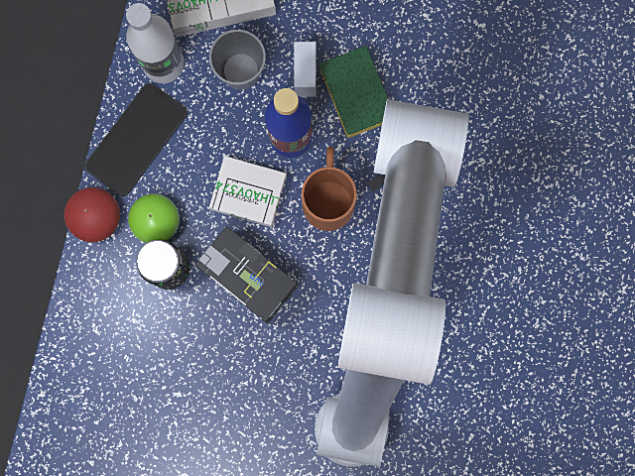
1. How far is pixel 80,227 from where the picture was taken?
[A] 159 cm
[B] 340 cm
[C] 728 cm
[A]
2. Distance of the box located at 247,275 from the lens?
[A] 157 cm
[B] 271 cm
[A]
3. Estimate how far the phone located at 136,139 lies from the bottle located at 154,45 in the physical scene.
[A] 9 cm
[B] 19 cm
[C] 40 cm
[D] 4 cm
[B]
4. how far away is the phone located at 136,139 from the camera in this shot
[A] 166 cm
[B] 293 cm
[A]
